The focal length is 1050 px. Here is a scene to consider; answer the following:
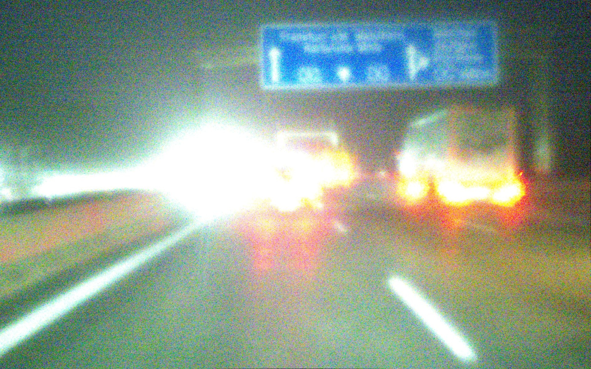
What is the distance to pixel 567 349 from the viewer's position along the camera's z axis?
9.16 metres

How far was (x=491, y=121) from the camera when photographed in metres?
38.8

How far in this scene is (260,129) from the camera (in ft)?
190

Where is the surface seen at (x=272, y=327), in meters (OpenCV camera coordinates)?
(-0.21, 1.44, 10.42)

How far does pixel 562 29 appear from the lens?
2243 inches

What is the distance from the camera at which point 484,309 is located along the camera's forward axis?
1215 cm

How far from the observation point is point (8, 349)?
917cm

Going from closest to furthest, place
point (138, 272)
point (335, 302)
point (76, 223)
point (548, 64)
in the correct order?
1. point (335, 302)
2. point (138, 272)
3. point (76, 223)
4. point (548, 64)

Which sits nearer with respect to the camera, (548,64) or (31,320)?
(31,320)

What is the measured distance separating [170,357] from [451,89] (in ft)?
165

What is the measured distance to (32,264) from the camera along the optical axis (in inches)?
560

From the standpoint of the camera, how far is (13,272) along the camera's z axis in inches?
524

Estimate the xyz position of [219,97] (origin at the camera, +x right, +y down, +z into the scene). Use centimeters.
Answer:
(-405, -453, 5764)

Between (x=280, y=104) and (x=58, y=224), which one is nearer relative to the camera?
(x=58, y=224)

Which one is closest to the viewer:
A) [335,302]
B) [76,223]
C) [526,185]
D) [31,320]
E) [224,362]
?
[224,362]

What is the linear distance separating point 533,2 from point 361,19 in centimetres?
936

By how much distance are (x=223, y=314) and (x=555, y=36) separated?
48847 millimetres

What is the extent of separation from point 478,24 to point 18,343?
5081cm

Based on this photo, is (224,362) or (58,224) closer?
(224,362)

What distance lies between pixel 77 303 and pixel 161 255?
23.2 feet

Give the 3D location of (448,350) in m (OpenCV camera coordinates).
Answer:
(1.38, 1.49, 9.35)

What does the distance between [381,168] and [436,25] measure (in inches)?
328

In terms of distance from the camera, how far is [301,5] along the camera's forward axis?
57.4 m
